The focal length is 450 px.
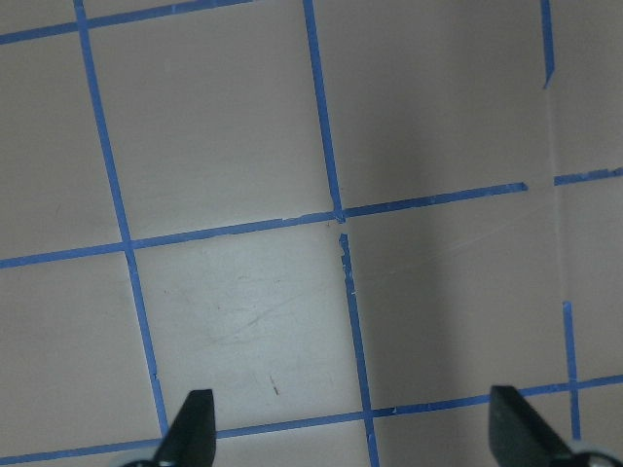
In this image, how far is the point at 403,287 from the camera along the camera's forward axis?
20.00 inches

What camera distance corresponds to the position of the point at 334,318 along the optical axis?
514mm

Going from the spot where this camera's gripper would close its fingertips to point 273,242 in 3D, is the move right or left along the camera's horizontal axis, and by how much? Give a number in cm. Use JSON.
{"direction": "left", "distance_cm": 5.8}

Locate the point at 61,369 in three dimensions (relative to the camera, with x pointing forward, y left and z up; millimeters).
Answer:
(528, 295, -157)

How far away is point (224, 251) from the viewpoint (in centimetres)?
50.6

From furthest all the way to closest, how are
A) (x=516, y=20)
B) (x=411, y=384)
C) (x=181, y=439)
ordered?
(x=411, y=384)
(x=516, y=20)
(x=181, y=439)

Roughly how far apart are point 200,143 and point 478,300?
35.4cm

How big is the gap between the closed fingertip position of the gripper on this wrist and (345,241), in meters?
0.346

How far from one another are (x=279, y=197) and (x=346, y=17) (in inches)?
7.88

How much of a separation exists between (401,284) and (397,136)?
0.536ft

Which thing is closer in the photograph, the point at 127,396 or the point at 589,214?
the point at 589,214

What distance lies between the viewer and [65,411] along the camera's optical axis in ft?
1.755

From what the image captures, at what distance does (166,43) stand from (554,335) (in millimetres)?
533

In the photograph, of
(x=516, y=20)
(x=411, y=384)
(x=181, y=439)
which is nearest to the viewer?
(x=181, y=439)

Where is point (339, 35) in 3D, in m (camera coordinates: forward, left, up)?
(0.472, -0.026, 0.209)

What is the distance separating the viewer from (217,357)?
20.59 inches

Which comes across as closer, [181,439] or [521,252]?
[181,439]

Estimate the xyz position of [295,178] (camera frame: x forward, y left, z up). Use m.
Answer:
(0.494, 0.020, 0.062)

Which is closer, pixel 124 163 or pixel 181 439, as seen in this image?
pixel 181 439

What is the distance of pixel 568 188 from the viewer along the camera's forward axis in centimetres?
48.9

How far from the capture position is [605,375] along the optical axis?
518 mm

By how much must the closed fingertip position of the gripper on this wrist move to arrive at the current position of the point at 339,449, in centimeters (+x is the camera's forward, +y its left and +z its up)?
(37.6, -1.7, -19.8)

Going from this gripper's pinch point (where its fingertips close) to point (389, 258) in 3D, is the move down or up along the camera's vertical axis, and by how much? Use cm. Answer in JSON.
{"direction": "up", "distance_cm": 3.2}

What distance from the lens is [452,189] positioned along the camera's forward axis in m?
0.492

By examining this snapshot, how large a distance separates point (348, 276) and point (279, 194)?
12.0 centimetres

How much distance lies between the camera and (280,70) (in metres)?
0.478

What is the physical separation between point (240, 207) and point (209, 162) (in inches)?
2.32
